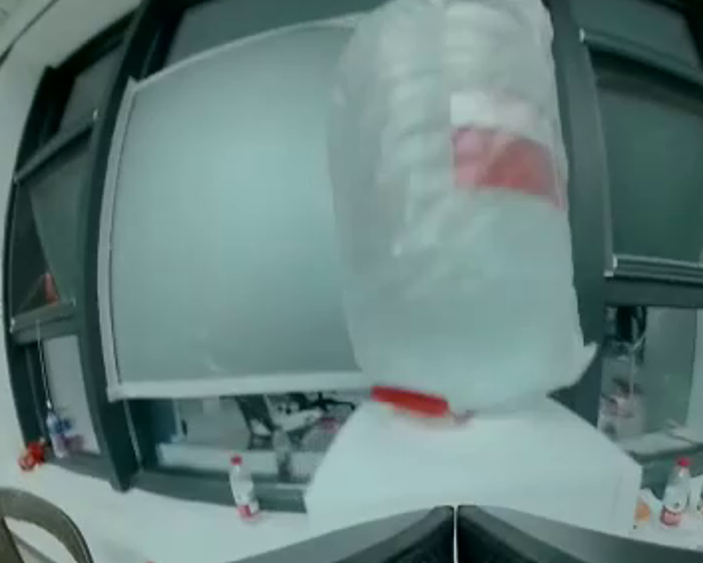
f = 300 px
<question>When you look at this picture and think about how far things are from the camera, which would you say is nearer, the spot at pixel x=425, y=92 or the spot at pixel x=311, y=201?</question>
<answer>spot at pixel x=425, y=92</answer>
<question>Does the photo show a bottle? (yes/no)</question>
<answer>Yes</answer>
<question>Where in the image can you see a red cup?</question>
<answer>No red cup in view</answer>
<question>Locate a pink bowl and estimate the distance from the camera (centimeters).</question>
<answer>No pink bowl visible</answer>
<question>how far the spot at pixel x=261, y=267 from the spot at pixel x=245, y=317
Measure in centimeters. Leave out the unit.</question>
<answer>16.0</answer>
